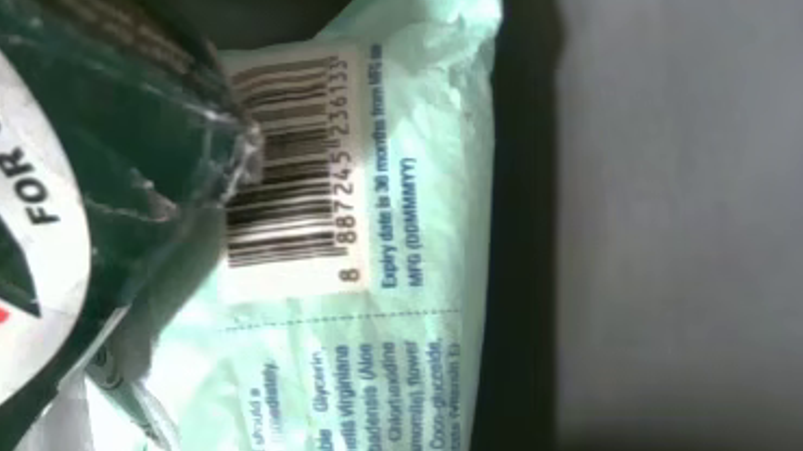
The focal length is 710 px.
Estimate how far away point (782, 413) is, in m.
0.08
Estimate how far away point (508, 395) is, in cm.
9.0
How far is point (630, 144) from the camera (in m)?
0.08
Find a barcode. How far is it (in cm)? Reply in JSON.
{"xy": [294, 215], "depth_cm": 7.2}
